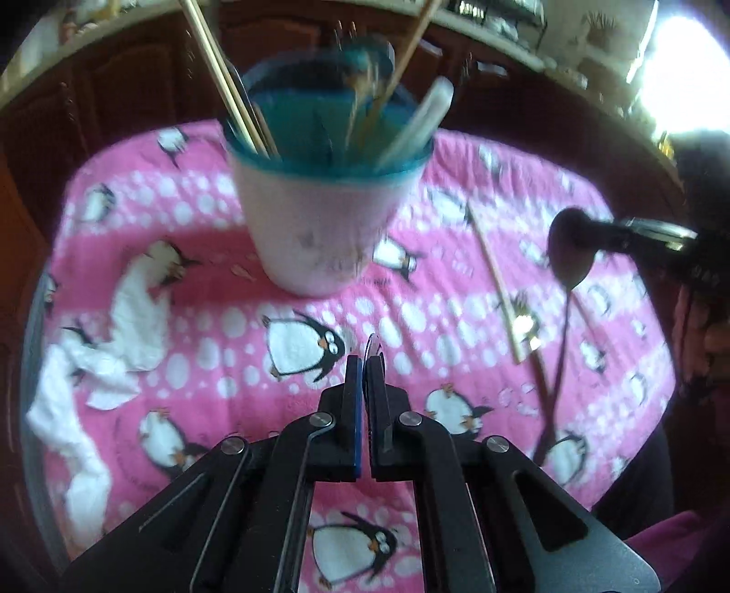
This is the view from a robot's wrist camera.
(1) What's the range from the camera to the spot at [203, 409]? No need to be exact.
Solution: Somewhere near 6in.
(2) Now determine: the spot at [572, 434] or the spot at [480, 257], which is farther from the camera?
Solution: That's the spot at [480, 257].
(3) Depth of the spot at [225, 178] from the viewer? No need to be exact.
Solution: It's roughly 9in from the lens.
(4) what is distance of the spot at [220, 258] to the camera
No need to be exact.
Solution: Maybe 8in.
